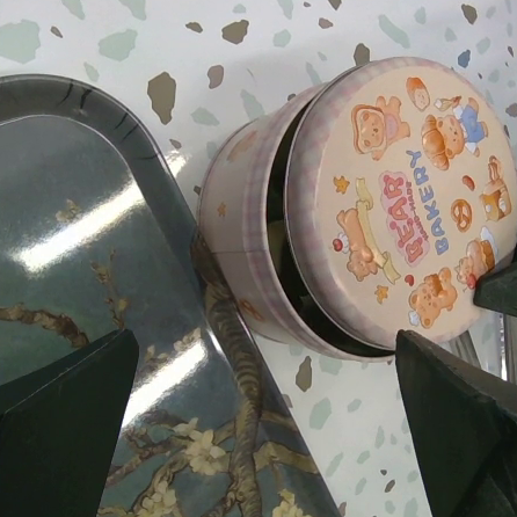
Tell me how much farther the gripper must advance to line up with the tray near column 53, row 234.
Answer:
0.055 meters
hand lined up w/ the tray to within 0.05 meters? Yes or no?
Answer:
No
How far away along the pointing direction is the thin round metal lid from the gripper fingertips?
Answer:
0.068 meters
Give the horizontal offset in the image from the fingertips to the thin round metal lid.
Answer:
Right: 0.057 meters
